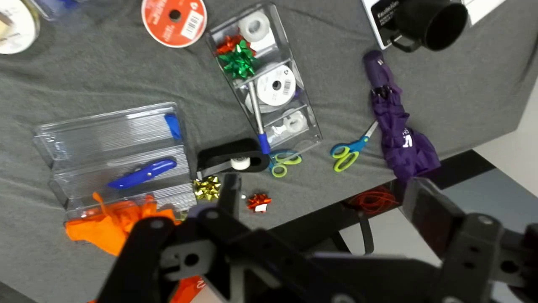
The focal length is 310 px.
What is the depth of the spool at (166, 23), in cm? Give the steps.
True span: about 9.8 cm
Edge pixels: (143, 23), (206, 23)
Span in the image = 206 - 143 = 63 px
Depth = focal length * true span / span in the image = 310 * 9.8 / 63 = 48.2 cm
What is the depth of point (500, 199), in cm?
200.1
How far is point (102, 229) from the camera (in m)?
0.583
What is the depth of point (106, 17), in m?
0.488
